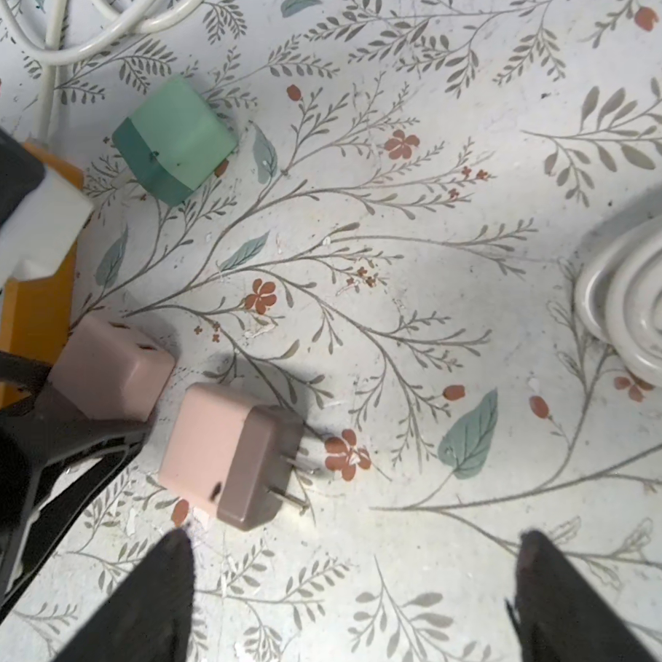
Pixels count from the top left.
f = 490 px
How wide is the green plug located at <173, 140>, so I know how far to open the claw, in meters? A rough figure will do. approximately 0.05 m
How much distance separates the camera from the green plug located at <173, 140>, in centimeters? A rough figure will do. approximately 23 cm
